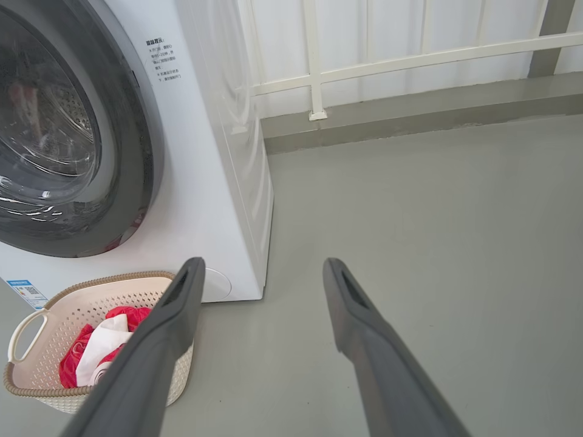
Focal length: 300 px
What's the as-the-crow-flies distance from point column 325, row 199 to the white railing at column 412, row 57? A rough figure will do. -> 0.74m
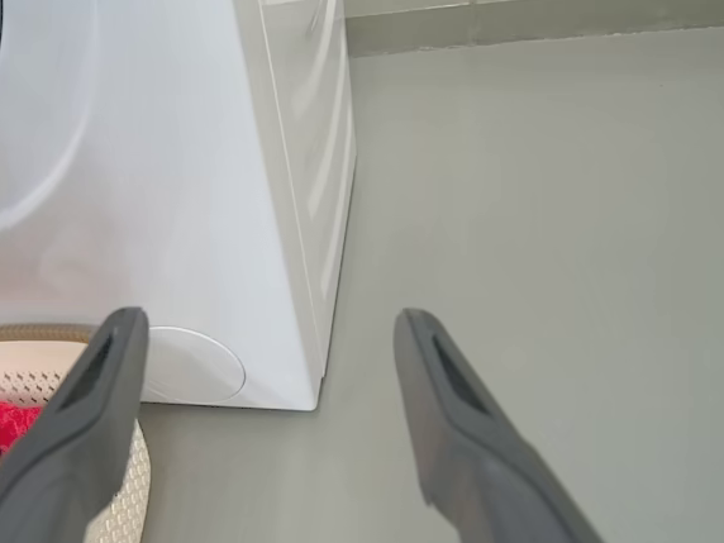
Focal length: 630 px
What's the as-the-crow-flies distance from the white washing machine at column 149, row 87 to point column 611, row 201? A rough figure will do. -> 0.62m
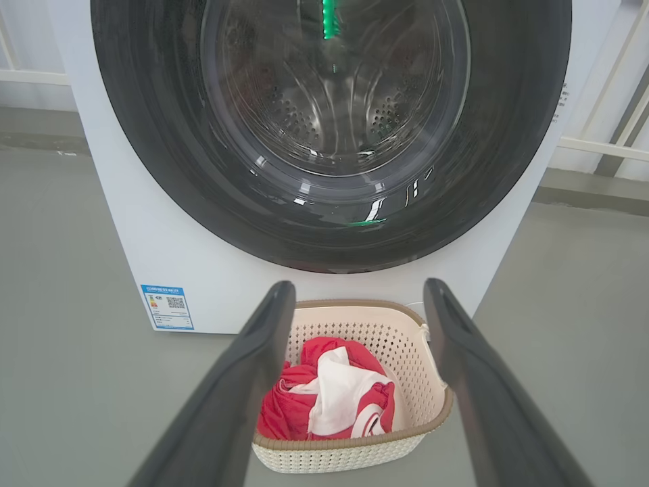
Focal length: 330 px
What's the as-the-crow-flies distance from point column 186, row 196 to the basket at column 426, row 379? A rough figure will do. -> 0.43m
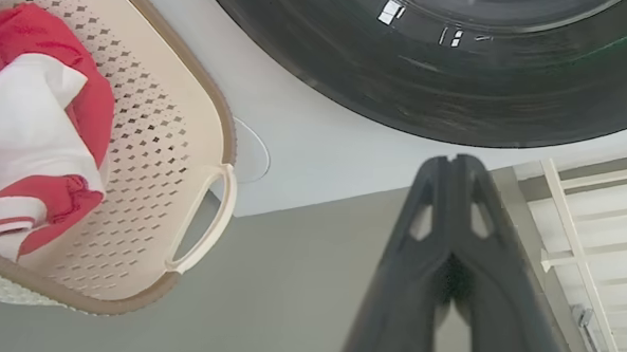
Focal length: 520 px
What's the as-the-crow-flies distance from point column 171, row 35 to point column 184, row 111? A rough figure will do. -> 0.08m
